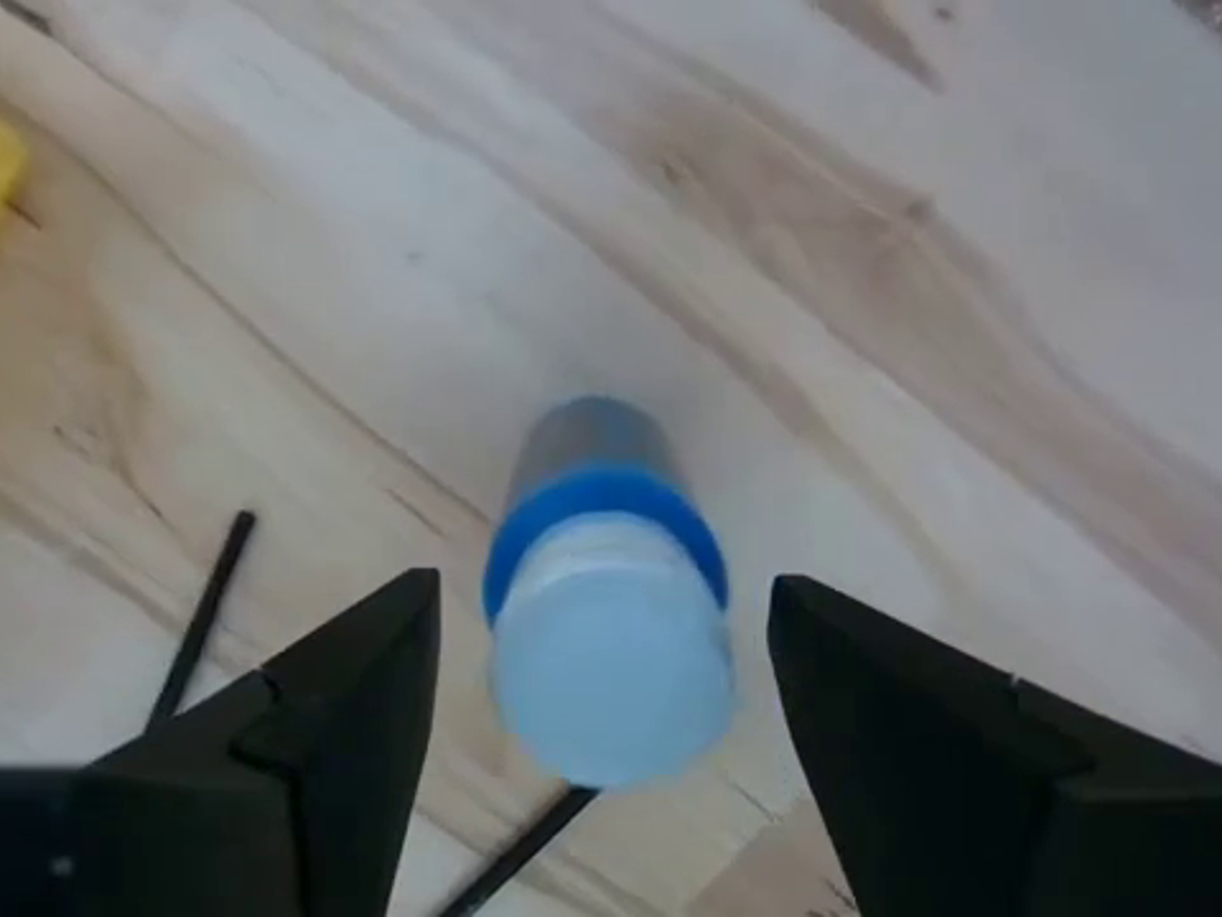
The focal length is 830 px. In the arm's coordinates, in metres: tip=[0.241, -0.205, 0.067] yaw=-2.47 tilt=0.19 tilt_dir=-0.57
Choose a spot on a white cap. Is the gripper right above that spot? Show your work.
White cap: pixel (612, 627)
Spot straight below the gripper: (609, 603)
Offset right in the image ≈ -0.001 m
Offset up in the image ≈ 0.006 m, after correcting for the viewing angle (in raw pixels, the point is below the landing spot)
Image right, in the arm's axes = (cos(yaw), sin(yaw)) = (cos(-2.47), sin(-2.47)) = (-0.783, -0.622)
Image up, in the arm's axes = (-sin(yaw), cos(yaw)) = (0.622, -0.783)
Move = offset right * image right + offset up * image up = -0.001 * (-0.783, -0.622) + 0.006 * (0.622, -0.783) = (0.005, -0.004) m
New position = tip + move = (0.241, -0.205) + (0.005, -0.004) = (0.246, -0.209) m
Distance to move = sqrt(0.005^2 + (-0.004)^2) = 0.006 m
Lined up (within 0.02 m)? 0.006 < 0.02, so yes
